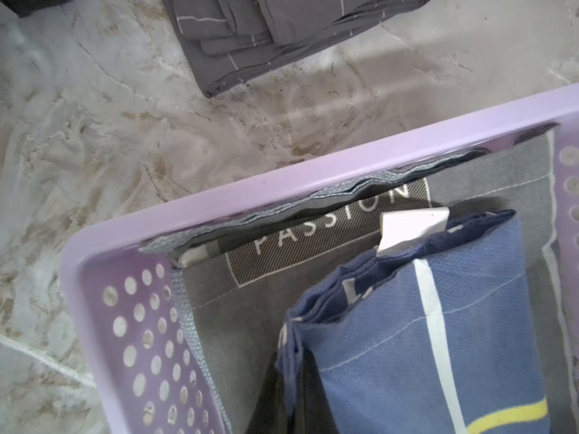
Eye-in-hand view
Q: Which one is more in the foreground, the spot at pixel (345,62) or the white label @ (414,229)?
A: white label @ (414,229)
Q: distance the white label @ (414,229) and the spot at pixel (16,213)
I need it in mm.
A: 264
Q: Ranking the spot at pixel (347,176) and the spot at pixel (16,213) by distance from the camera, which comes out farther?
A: spot at pixel (16,213)
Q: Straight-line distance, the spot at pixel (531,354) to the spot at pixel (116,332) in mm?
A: 206
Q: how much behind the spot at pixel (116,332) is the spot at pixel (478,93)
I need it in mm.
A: 75
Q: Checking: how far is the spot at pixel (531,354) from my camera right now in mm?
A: 121
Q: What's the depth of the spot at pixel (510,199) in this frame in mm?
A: 122
